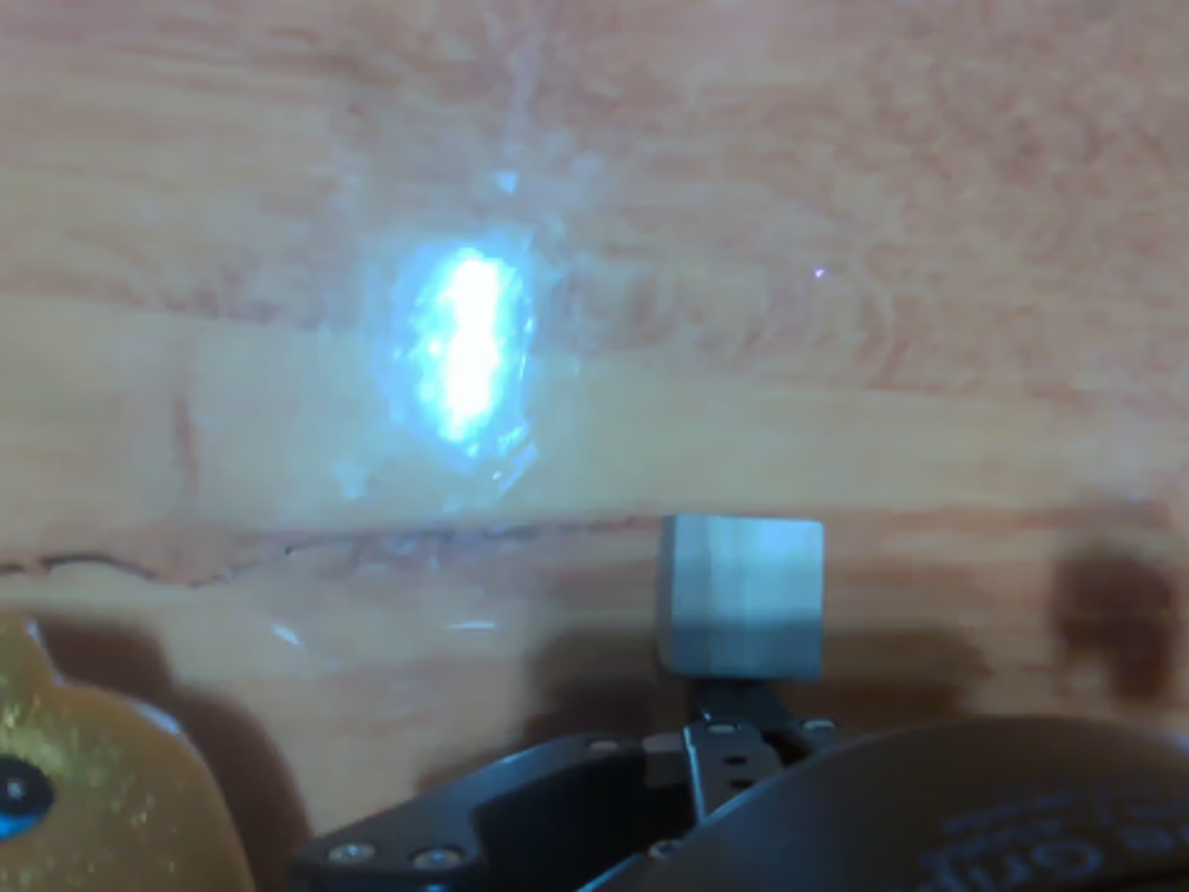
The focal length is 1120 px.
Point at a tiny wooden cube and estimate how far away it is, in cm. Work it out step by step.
Pixel: (739, 561)
Edge pixels: (659, 595), (819, 601)
Apparent size = sqrt((819 - 659)^2 + (601 - 595)^2) = 160 px
Real size ≈ 2.9 cm
Distance from the camera = focal length * real size / apparent size = 1120 * 2.9 / 160 = 20.3 cm
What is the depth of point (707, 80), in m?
0.239
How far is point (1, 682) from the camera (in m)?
0.182
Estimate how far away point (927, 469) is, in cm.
23.6
